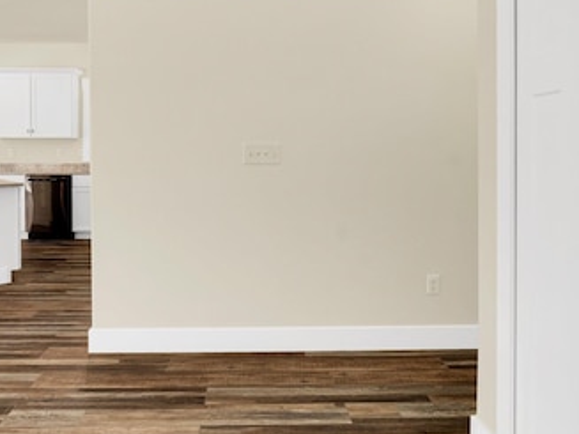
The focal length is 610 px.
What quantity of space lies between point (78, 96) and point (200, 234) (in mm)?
5636

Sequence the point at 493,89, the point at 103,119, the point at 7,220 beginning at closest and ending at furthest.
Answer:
the point at 493,89 < the point at 103,119 < the point at 7,220

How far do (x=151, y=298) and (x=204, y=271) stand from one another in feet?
1.15

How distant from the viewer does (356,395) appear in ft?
10.1

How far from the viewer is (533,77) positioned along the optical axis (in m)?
1.99

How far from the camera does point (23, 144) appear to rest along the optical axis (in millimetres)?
8577

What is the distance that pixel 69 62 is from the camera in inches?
334

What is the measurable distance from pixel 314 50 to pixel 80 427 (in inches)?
92.0

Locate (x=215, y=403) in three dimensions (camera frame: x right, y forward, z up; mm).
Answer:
(-356, 2968, -869)

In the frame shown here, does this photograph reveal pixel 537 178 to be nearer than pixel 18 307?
Yes

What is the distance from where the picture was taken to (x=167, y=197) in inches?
141

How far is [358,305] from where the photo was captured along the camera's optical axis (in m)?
3.76

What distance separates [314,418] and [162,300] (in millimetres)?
1252

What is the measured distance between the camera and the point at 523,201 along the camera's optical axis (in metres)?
2.11

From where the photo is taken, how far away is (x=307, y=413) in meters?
2.87

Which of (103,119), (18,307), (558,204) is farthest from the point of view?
(18,307)

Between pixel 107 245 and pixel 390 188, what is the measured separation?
172 cm

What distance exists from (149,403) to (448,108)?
7.68 ft

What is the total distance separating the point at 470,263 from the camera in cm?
380

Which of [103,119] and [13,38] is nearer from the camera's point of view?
[103,119]

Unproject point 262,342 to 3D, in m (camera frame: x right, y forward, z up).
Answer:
(-0.16, 3.69, -0.73)

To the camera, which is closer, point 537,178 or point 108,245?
point 537,178

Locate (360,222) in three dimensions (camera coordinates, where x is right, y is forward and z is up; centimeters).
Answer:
(42, 371, -2)
